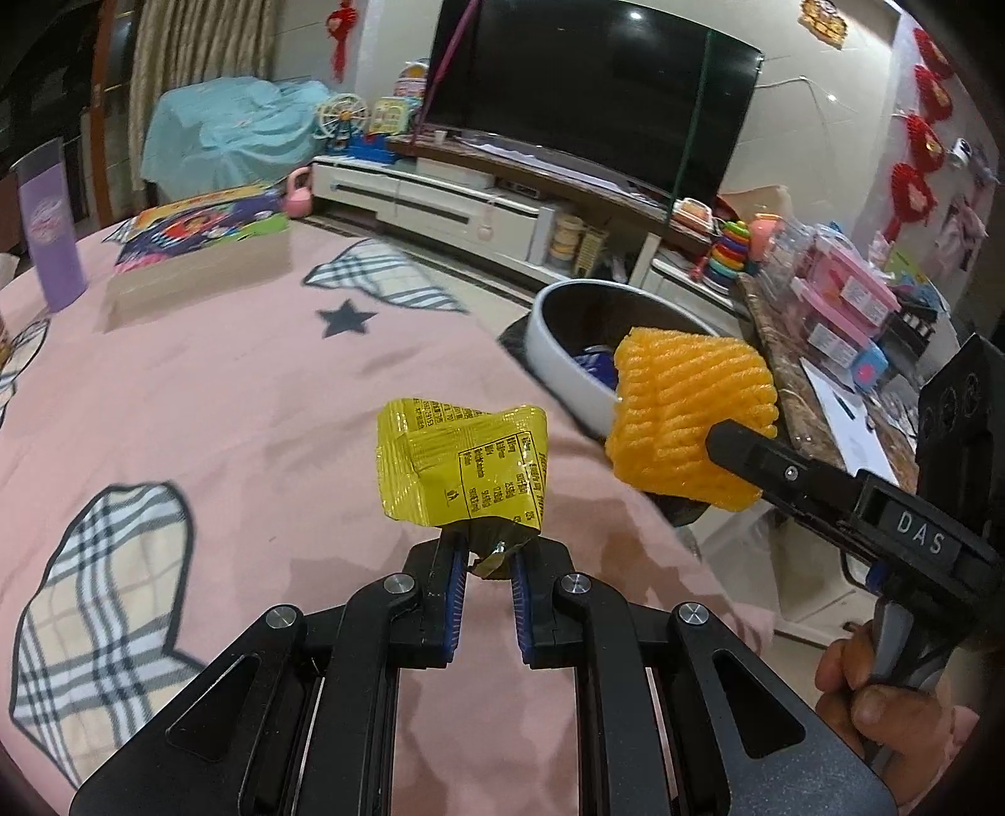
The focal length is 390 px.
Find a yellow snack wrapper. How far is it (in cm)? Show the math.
Position in the image: (465, 468)
Endpoints: (378, 482), (544, 494)
Apparent size = √((544 − 378)² + (494 − 482)²) = 166 px
Physical size ≈ 4.6 cm
Distance = focal length × physical size / apparent size = 390 × 4.6 / 166 = 10.8 cm
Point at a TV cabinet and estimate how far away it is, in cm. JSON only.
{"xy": [478, 208], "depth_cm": 123.8}
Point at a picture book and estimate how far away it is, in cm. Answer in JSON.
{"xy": [201, 245], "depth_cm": 24.1}
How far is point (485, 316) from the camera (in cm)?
121.0
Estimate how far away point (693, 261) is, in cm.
105.9
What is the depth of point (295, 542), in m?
0.152
